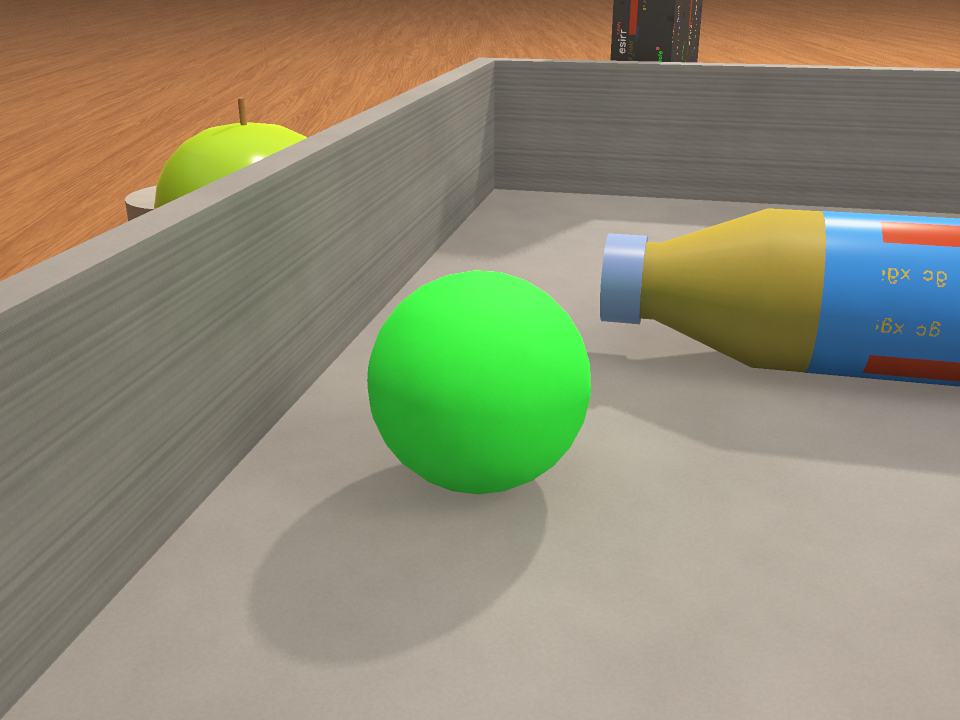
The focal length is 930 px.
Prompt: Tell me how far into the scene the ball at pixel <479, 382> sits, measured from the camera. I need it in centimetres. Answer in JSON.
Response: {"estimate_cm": 21.1}

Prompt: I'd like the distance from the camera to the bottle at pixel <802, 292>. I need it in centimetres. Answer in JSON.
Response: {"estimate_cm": 28.1}

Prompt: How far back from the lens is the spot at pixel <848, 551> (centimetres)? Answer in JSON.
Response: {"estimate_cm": 21.9}

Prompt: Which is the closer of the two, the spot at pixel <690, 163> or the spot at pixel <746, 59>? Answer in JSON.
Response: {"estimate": "spot at pixel <690, 163>"}

